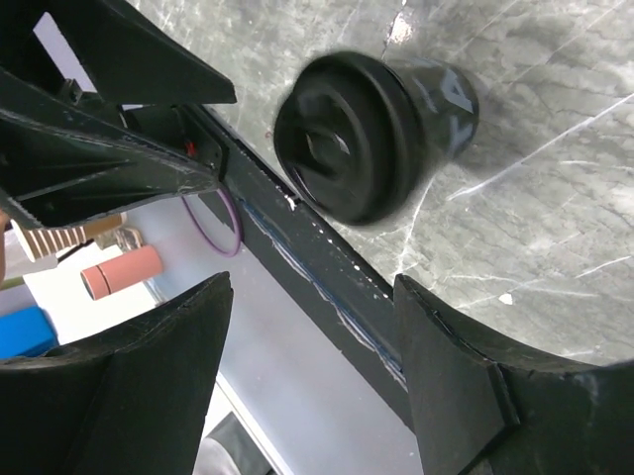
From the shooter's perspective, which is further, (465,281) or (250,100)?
(250,100)

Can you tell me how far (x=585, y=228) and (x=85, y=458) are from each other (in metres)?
0.25

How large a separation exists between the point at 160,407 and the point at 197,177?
0.375 ft

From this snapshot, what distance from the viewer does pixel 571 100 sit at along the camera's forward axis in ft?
0.68

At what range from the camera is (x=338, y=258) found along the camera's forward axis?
0.39 meters

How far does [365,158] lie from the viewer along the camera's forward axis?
0.582ft

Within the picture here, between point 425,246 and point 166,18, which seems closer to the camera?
point 425,246

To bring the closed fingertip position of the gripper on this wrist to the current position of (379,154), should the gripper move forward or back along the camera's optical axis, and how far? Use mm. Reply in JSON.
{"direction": "forward", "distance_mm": 27}

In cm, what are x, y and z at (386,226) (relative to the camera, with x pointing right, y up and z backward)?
(5.3, 0.8, -32.9)

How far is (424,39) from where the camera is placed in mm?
251

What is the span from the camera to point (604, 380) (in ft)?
0.13

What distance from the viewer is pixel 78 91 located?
0.714 ft

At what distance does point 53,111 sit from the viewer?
5.66 inches

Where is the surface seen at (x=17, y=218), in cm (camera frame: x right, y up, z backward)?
(-13.6, 0.8, -17.0)

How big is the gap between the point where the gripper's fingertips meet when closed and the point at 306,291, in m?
0.29

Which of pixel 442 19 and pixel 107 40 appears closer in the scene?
pixel 107 40

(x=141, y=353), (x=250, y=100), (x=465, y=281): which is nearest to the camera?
(x=141, y=353)

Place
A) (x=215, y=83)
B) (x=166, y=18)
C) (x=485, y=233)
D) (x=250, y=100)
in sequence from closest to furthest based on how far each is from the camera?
1. (x=215, y=83)
2. (x=485, y=233)
3. (x=250, y=100)
4. (x=166, y=18)

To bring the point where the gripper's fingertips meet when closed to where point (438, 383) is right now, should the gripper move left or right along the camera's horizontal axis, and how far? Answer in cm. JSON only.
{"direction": "right", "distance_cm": 3.1}

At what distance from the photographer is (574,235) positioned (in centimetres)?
22.8

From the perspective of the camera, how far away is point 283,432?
642mm

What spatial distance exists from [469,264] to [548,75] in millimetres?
133

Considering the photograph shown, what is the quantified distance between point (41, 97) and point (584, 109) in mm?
249

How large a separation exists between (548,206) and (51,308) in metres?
2.62

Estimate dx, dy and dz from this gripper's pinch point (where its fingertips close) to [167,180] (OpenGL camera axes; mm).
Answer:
(-66, 43, -28)

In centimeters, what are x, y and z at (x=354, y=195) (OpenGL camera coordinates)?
(1.5, 2.0, -19.4)

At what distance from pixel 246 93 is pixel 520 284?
1.025ft
